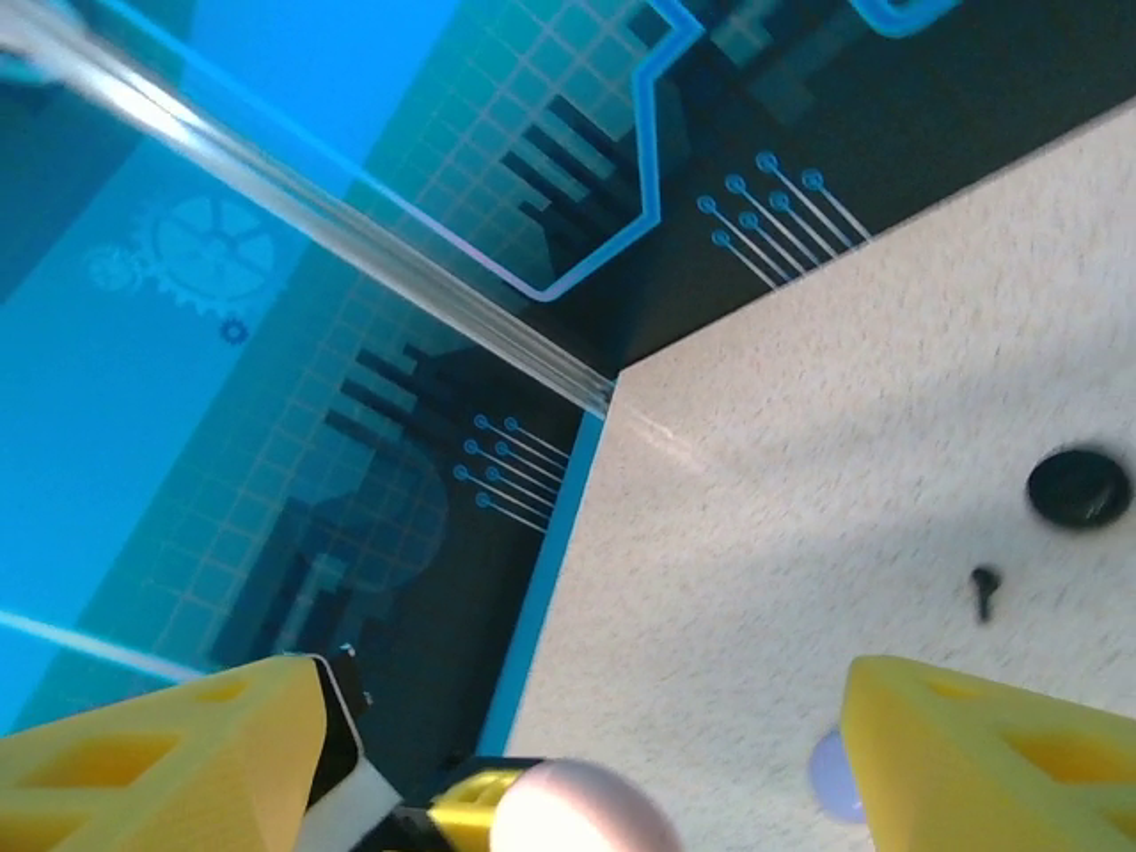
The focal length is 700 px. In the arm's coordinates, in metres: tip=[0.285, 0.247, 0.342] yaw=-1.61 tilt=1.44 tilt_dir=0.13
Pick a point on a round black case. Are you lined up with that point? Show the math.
Round black case: pixel (1080, 487)
Spot straight below the gripper: right of the image
Error right in the image ≈ 0.035 m (measured parallel to the ground, though from here the point appears left of the landing spot)
Error up in the image ≈ 0.218 m
Image right, in the arm's axes = (cos(yaw), sin(yaw)) = (cos(-1.61), sin(-1.61)) = (-0.039, -0.999)
Image up, in the arm's axes = (-sin(yaw), cos(yaw)) = (0.999, -0.039)
Move = error right × image right + error up × image up = 0.035 × (-0.039, -0.999) + 0.218 × (0.999, -0.039) = (0.216, -0.043) m
New position = tip + move = (0.285, 0.247) + (0.216, -0.043) = (0.501, 0.204) m
Distance to move = √(0.216² + (-0.043)²) = 0.220 m
Lined up (within 0.02 m)? 0.220 ≥ 0.02, so no
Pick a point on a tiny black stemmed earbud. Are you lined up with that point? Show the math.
Tiny black stemmed earbud: pixel (982, 590)
Spot straight below the gripper: right of the image
Error right in the image ≈ -0.038 m
Error up in the image ≈ 0.201 m
Image right, in the arm's axes = (cos(yaw), sin(yaw)) = (cos(-1.61), sin(-1.61)) = (-0.039, -0.999)
Image up, in the arm's axes = (-sin(yaw), cos(yaw)) = (0.999, -0.039)
Move = error right × image right + error up × image up = -0.038 × (-0.039, -0.999) + 0.201 × (0.999, -0.039) = (0.202, 0.030) m
New position = tip + move = (0.285, 0.247) + (0.202, 0.030) = (0.487, 0.277) m
Distance to move = √(0.202² + 0.030²) = 0.204 m
Lined up (within 0.02 m)? 0.204 ≥ 0.02, so no
